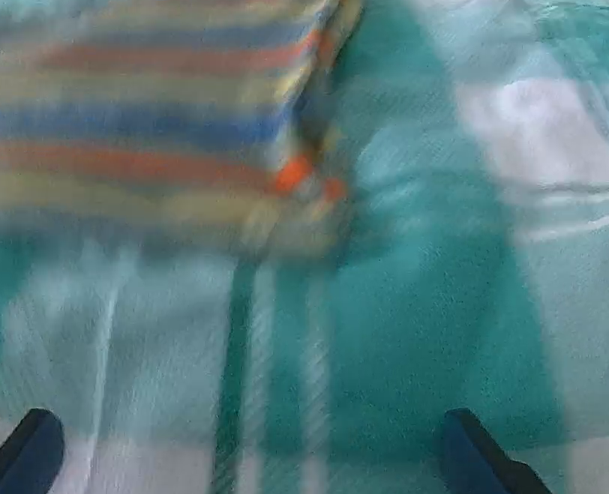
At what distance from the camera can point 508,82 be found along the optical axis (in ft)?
0.62

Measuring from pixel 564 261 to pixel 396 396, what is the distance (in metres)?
0.07

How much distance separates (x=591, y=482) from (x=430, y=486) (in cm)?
4.3

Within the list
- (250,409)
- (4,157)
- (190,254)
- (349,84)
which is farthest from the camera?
(349,84)

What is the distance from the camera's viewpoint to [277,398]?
101mm

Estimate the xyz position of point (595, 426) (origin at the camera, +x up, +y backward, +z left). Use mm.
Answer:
(-43, -93, -75)

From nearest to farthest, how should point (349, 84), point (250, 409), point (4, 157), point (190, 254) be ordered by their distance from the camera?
point (250, 409), point (190, 254), point (4, 157), point (349, 84)

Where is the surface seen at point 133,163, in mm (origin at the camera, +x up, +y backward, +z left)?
(30, -150, 59)

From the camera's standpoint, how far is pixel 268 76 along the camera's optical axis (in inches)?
7.42

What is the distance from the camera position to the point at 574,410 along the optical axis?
0.317ft

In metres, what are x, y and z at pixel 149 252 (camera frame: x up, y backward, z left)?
(-0.001, -0.125, 0.044)

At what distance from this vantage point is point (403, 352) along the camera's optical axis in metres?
0.11

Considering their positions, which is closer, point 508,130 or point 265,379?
point 265,379

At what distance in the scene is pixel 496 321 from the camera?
11.3cm

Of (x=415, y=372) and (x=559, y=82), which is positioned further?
(x=559, y=82)

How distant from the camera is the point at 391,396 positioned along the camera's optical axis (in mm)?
101

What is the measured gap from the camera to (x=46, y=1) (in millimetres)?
298

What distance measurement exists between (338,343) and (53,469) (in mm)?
73

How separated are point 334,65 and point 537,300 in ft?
0.44

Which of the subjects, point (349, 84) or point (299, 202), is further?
point (349, 84)

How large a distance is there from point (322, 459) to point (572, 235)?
10.4cm

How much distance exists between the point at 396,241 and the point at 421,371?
0.04 meters

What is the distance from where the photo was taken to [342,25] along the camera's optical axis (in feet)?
0.73
